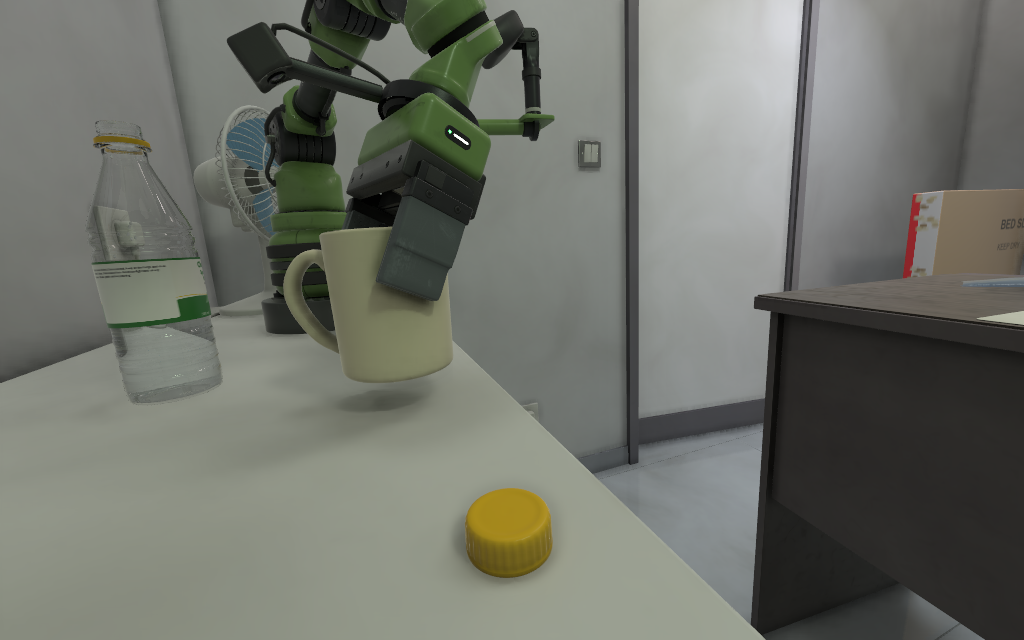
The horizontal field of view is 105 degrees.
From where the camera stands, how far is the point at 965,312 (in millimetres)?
535

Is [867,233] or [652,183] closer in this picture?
[652,183]

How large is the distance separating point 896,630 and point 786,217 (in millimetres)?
1457

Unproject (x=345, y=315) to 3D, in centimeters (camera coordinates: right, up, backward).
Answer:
(-10.2, 0.3, -24.3)

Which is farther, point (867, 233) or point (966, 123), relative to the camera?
point (966, 123)

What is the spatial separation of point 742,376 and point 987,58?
205.8 centimetres

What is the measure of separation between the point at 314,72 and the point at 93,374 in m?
0.418

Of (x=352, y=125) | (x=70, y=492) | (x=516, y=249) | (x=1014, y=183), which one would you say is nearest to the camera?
(x=70, y=492)

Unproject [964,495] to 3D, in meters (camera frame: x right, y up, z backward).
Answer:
(0.611, -0.237, -0.537)

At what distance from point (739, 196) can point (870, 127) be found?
80.9 centimetres

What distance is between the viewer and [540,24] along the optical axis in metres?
1.235

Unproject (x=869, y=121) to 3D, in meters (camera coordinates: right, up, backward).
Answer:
(1.640, 0.911, -1.824)

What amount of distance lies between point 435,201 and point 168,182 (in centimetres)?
97.0

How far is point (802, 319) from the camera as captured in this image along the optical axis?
2.399 ft

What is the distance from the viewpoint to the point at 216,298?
1050 mm

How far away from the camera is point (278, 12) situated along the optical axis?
100.3 cm

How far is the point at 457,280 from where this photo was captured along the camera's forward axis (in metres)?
1.269

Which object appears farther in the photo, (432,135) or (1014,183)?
(1014,183)

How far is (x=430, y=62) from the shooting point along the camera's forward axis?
0.261m

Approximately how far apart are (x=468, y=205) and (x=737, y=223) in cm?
177.6

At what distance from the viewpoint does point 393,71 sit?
111.3cm

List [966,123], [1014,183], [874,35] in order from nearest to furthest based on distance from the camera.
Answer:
[874,35]
[1014,183]
[966,123]

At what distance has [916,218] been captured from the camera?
4.684 feet
